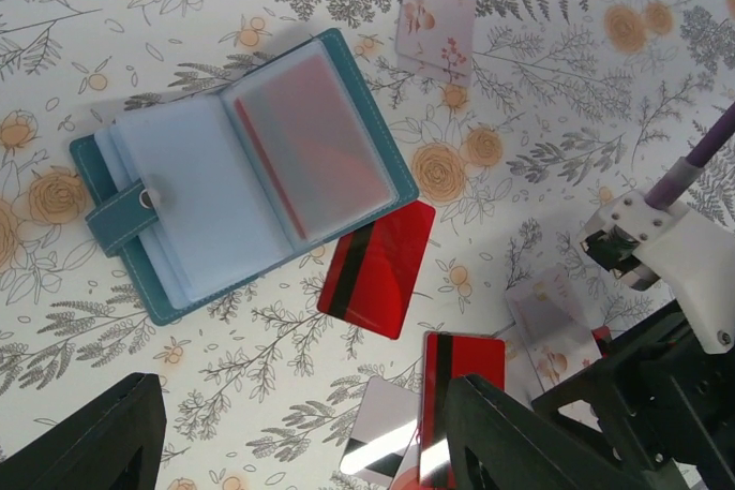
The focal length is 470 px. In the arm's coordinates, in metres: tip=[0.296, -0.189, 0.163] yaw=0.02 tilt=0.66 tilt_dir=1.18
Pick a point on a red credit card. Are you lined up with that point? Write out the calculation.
Red credit card: pixel (371, 280)
Where the gripper would land if lowered straight down: (220, 344)
Offset right in the picture ≈ 0.087 m
Offset up in the picture ≈ 0.033 m
Picture right, in the arm's axes = (cos(yaw), sin(yaw)) = (cos(0.02), sin(0.02)) = (1.000, 0.020)
Picture up, in the arm's axes = (-sin(yaw), cos(yaw)) = (-0.020, 1.000)
Move = offset right × picture right + offset up × picture up = 0.087 × (1.000, 0.020) + 0.033 × (-0.020, 1.000) = (0.086, 0.035) m
New position = tip + move = (0.296, -0.189) + (0.086, 0.035) = (0.382, -0.154) m
Distance to move = √(0.086² + 0.035²) = 0.093 m
Lined up (within 0.02 m)? 0.093 ≥ 0.02, so no
